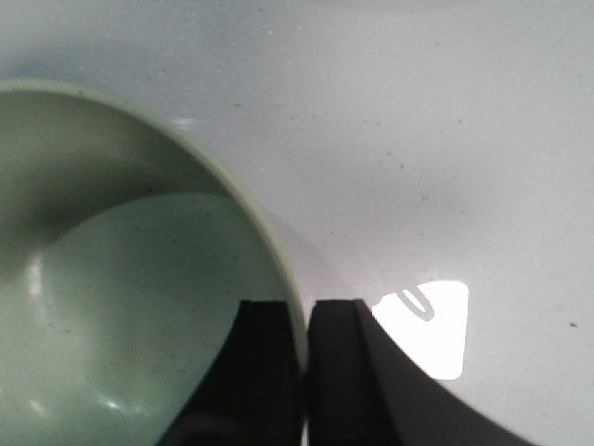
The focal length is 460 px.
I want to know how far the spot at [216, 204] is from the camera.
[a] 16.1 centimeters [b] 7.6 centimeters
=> a
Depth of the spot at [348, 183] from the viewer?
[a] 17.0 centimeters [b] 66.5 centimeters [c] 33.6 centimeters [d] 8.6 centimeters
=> a
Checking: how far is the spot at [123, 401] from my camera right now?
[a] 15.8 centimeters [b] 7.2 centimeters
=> a
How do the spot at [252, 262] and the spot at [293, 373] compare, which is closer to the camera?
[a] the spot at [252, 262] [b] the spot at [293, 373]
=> b
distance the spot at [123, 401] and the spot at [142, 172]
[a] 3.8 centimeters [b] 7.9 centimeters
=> b
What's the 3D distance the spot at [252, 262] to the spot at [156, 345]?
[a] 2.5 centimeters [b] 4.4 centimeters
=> b
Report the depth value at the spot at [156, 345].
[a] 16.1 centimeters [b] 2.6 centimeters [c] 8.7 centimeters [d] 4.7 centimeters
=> a
